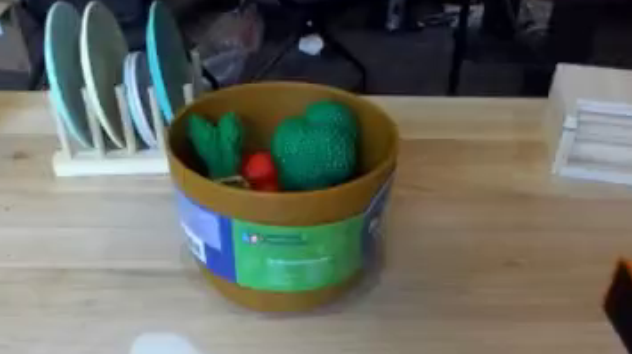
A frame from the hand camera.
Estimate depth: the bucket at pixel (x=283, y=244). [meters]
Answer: 0.358 meters
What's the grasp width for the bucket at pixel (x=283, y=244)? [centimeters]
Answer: 11.9 centimeters
